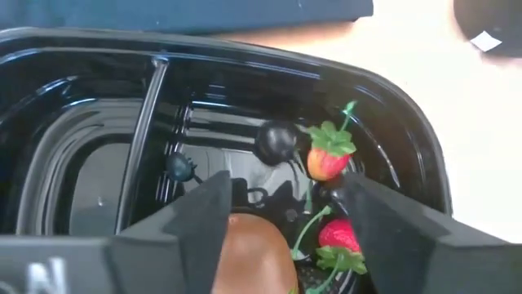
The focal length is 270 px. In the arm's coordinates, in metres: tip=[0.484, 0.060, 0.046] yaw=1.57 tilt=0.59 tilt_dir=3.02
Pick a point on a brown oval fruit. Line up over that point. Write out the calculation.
Brown oval fruit: at (254, 257)
Where the gripper would land: (272, 197)
Offset right in the image ~ -0.012 m
Offset up in the image ~ -0.026 m
Image right, in the arm's axes = (cos(yaw), sin(yaw)) = (cos(1.57), sin(1.57)) = (0.001, 1.000)
Image up, in the arm's axes = (-sin(yaw), cos(yaw)) = (-1.000, 0.001)
Move = offset right * image right + offset up * image up = -0.012 * (0.001, 1.000) + (-0.026) * (-1.000, 0.001) = (0.026, -0.012) m
New position = tip + move = (0.484, 0.060) + (0.026, -0.012) = (0.510, 0.048) m
Length of the move = sqrt(0.026**2 + (-0.012)**2) = 0.029 m
Lined up already (within 0.02 m)? 0.029 >= 0.02, so no
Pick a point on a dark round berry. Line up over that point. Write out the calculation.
Dark round berry: at (276, 141)
Where the gripper would land: (272, 197)
Offset right in the image ~ 0.000 m
Offset up in the image ~ 0.027 m
Image right, in the arm's axes = (cos(yaw), sin(yaw)) = (cos(1.57), sin(1.57)) = (0.001, 1.000)
Image up, in the arm's axes = (-sin(yaw), cos(yaw)) = (-1.000, 0.001)
Move = offset right * image right + offset up * image up = 0.000 * (0.001, 1.000) + 0.027 * (-1.000, 0.001) = (-0.027, 0.000) m
New position = tip + move = (0.484, 0.060) + (-0.027, 0.000) = (0.457, 0.060) m
Length of the move = sqrt((-0.027)**2 + 0.000**2) = 0.027 m
Lined up already (within 0.02 m)? 0.027 >= 0.02, so no
